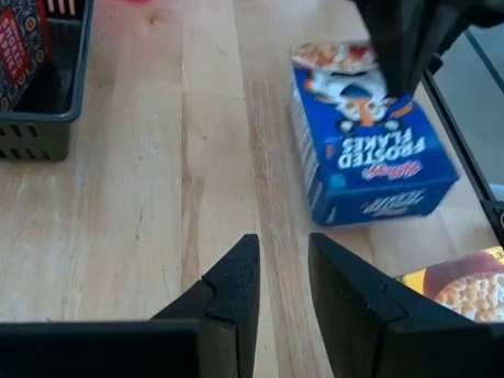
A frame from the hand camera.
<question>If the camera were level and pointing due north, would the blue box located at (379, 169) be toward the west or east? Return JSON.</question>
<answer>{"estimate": "east"}</answer>
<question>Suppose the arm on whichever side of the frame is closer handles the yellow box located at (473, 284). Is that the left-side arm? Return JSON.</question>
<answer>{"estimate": "no"}</answer>
